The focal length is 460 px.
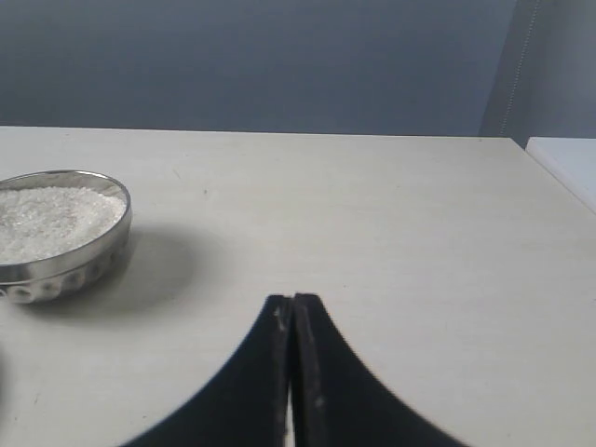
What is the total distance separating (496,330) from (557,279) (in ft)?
0.333

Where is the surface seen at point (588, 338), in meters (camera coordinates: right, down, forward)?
(0.229, 0.106, 0.364)

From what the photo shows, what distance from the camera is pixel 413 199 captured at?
0.535m

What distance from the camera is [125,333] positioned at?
0.350 m

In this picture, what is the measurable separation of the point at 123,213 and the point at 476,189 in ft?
1.330

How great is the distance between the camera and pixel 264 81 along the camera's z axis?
89.4 cm

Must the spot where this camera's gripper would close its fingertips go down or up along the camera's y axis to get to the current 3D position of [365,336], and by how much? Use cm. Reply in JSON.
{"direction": "down", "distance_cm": 7.1}

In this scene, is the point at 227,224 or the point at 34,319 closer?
the point at 34,319

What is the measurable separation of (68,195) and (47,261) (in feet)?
0.365

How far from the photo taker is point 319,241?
18.04 inches

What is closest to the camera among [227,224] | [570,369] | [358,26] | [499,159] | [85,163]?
[570,369]

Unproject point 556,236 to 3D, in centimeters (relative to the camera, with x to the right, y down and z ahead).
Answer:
(27.1, 3.3, 48.3)

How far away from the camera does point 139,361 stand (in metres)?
0.329

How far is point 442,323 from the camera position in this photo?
371 millimetres

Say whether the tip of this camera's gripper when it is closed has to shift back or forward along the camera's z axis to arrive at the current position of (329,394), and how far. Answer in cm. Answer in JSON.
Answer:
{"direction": "back", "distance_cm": 4.7}

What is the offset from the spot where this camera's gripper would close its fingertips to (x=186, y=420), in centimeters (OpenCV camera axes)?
(-1.5, -0.2, -5.5)

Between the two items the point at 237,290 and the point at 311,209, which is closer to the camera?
the point at 237,290

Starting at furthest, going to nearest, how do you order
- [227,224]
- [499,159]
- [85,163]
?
[499,159] > [85,163] > [227,224]

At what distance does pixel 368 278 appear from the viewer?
414 mm

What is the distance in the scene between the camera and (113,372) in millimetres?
320

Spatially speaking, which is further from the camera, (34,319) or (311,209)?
(311,209)

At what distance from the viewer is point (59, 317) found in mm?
361

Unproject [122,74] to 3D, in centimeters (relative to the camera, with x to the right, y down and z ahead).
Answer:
(-32.2, -24.1, 85.5)

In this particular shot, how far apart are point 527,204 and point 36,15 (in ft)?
2.697

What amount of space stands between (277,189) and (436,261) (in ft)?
0.658

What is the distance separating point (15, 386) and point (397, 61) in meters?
0.819

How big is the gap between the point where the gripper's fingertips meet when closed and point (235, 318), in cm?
25.8
